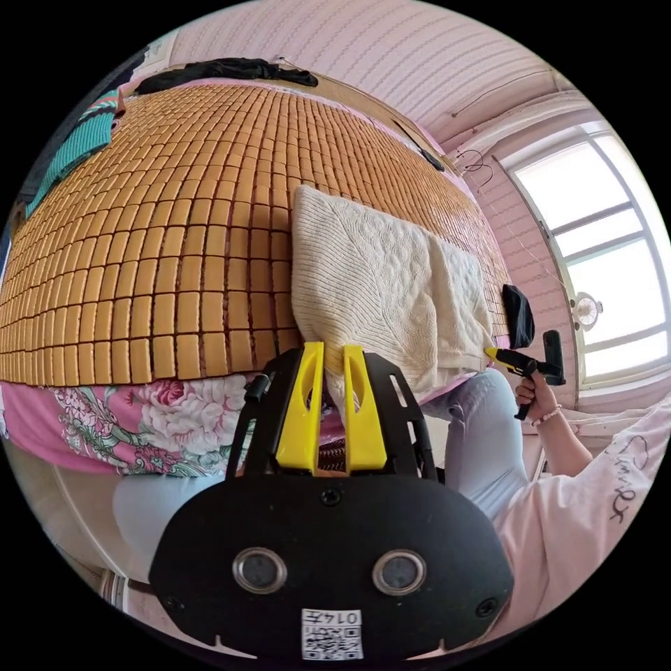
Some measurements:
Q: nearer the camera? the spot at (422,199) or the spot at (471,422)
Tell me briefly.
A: the spot at (471,422)
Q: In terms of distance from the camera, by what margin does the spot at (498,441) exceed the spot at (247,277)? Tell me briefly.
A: 11.0 centimeters, approximately.
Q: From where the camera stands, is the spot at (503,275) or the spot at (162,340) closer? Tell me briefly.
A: Pretty sure it's the spot at (162,340).
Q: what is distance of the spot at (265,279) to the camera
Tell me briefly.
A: About 18.7 centimeters from the camera.
